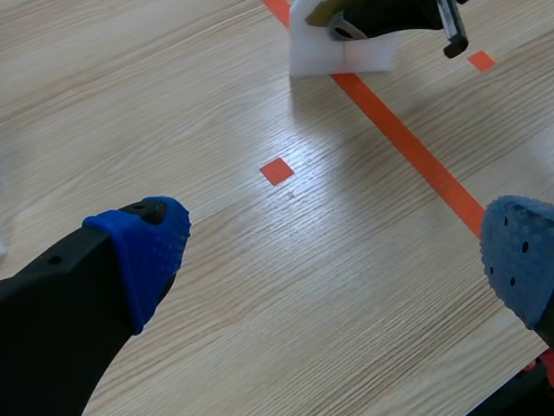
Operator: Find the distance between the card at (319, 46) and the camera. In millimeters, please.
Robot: Its depth is about 353 millimeters.
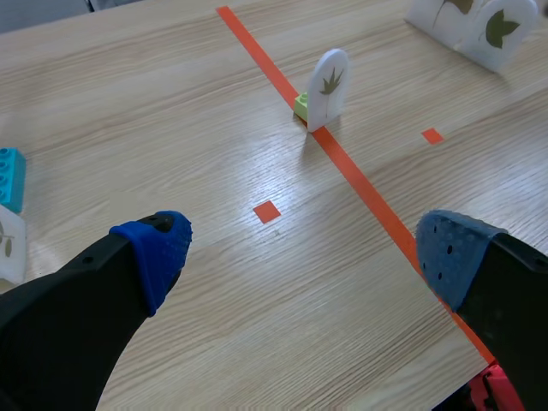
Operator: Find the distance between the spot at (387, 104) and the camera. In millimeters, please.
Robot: Its depth is about 402 millimeters.
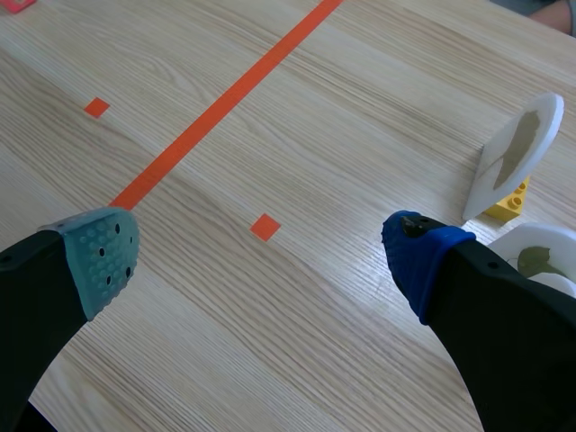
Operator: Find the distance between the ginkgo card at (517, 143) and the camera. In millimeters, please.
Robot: Its depth is about 271 millimeters.
